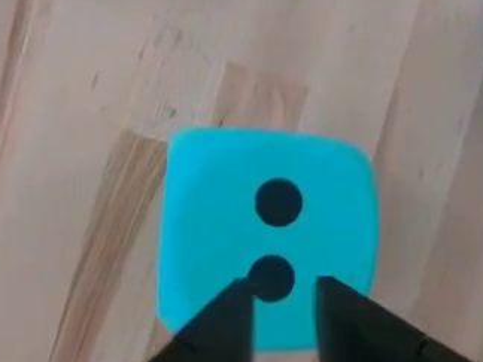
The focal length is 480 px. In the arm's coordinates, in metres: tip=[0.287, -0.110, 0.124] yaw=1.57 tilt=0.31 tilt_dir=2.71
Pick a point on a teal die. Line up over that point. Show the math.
Teal die: pixel (270, 200)
Spot straight below the gripper: (249, 253)
Offset right in the image ≈ 0.007 m
Offset up in the image ≈ 0.018 m
Image right, in the arm's axes = (cos(yaw), sin(yaw)) = (cos(1.57), sin(1.57)) = (0.001, 1.000)
Image up, in the arm's axes = (-sin(yaw), cos(yaw)) = (-1.000, 0.001)
Move = offset right * image right + offset up * image up = 0.007 * (0.001, 1.000) + 0.018 * (-1.000, 0.001) = (-0.018, 0.007) m
Target = tip + move = (0.287, -0.110) + (-0.018, 0.007) = (0.269, -0.103) m
Distance to move = sqrt((-0.018)^2 + 0.007^2) = 0.019 m
Lined up already (within 0.02 m)? 0.019 < 0.02, so yes
